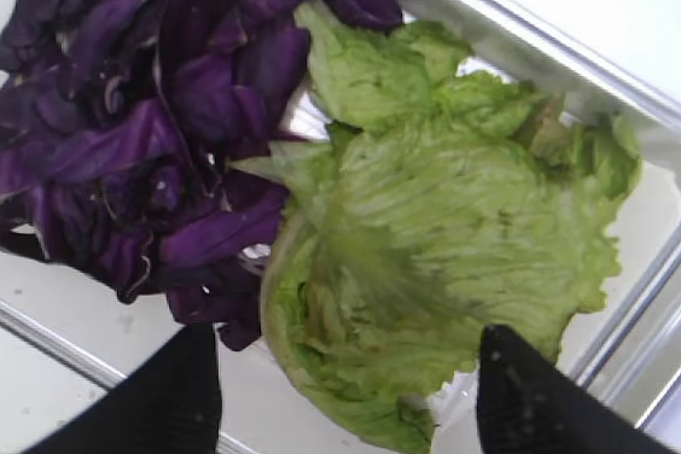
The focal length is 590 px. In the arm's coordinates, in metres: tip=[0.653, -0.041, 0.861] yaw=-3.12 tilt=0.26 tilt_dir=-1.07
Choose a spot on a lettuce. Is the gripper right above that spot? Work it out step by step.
Lettuce: at (443, 250)
Where the gripper would land: (365, 307)
Offset right in the image ≈ 0.020 m
Offset up in the image ≈ 0.017 m
Image right, in the arm's axes = (cos(yaw), sin(yaw)) = (cos(-3.12), sin(-3.12)) = (-1.000, -0.022)
Image up, in the arm's axes = (-sin(yaw), cos(yaw)) = (0.022, -1.000)
Move = offset right × image right + offset up × image up = 0.020 × (-1.000, -0.022) + 0.017 × (0.022, -1.000) = (-0.020, -0.017) m
New position = tip + move = (0.653, -0.041) + (-0.020, -0.017) = (0.633, -0.058) m
Length of the move = √((-0.020)² + (-0.017)²) = 0.026 m
Lined up (within 0.02 m)? 0.026 ≥ 0.02, so no
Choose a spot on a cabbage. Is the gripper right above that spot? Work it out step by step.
Cabbage: at (129, 117)
Where the gripper would land: (365, 307)
Offset right in the image ≈ -0.071 m
Offset up in the image ≈ 0.050 m
Image right, in the arm's axes = (cos(yaw), sin(yaw)) = (cos(-3.12), sin(-3.12)) = (-1.000, -0.022)
Image up, in the arm's axes = (-sin(yaw), cos(yaw)) = (0.022, -1.000)
Move = offset right × image right + offset up × image up = -0.071 × (-1.000, -0.022) + 0.050 × (0.022, -1.000) = (0.072, -0.048) m
New position = tip + move = (0.653, -0.041) + (0.072, -0.048) = (0.725, -0.089) m
Length of the move = √(0.072² + (-0.048)²) = 0.087 m
Lined up (within 0.02 m)? 0.087 ≥ 0.02, so no
